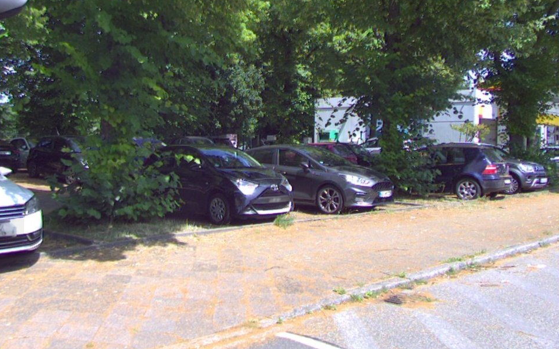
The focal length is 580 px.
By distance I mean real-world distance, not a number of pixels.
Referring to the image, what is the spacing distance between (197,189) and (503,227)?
18.0ft

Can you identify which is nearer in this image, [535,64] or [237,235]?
[237,235]

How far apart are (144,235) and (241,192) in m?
2.79

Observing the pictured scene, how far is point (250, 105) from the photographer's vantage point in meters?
51.7

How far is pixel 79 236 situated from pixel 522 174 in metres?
14.9

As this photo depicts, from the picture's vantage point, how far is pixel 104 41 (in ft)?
27.2

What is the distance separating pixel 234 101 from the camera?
44.9 meters

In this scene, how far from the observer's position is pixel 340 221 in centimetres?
1058

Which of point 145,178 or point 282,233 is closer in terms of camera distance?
point 145,178

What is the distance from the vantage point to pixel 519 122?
22.1 m

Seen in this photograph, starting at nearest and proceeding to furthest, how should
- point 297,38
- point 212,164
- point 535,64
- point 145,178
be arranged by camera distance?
point 145,178 < point 212,164 < point 535,64 < point 297,38

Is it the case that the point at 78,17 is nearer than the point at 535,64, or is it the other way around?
the point at 78,17

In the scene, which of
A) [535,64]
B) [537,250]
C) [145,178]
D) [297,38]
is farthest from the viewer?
[297,38]

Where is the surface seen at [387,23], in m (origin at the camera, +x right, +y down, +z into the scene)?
(2.44, -3.38, 13.87)

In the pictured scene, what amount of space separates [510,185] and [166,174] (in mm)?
13535

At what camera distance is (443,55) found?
1435cm

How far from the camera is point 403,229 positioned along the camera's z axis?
10243 millimetres

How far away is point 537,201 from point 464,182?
5.64 ft

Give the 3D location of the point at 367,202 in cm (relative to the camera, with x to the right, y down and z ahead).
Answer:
(173, 53, 1234)

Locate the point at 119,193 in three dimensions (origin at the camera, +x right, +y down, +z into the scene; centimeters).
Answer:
(-230, 27, 818)

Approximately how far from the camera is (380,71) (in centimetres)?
1524

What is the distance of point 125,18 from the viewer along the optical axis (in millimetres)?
8509

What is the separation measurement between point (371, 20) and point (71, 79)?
8213mm
